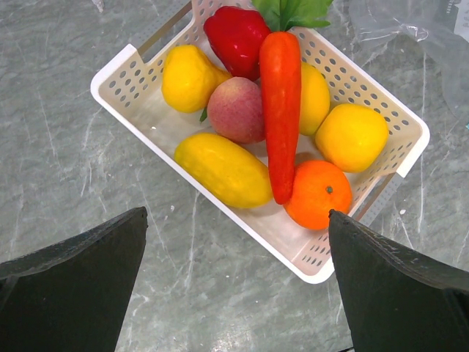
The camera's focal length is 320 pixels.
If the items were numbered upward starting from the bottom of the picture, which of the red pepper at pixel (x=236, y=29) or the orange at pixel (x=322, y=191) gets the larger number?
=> The red pepper
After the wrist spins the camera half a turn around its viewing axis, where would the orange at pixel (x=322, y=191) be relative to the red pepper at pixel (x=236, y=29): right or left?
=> Left
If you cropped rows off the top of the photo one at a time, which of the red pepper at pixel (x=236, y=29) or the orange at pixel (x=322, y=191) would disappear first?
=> The red pepper
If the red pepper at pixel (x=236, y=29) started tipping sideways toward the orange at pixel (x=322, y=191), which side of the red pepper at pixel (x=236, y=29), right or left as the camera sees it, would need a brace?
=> Right
